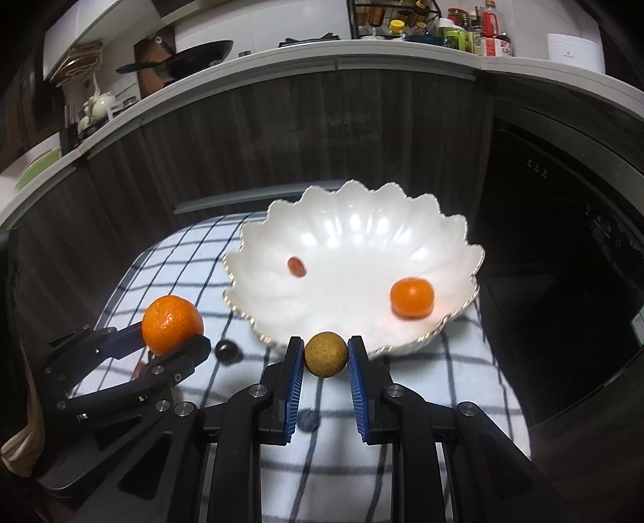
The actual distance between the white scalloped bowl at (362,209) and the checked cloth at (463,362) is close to 25.7 centimeters.
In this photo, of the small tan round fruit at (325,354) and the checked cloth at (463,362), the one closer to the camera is the small tan round fruit.
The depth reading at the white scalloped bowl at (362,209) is 36.4 centimeters.
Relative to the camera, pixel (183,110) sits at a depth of 48.7 centimeters.
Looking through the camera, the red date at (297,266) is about 31.4 centimeters away.
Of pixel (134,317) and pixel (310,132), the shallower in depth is pixel (134,317).
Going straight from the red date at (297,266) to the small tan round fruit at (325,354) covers 21.3 centimeters.
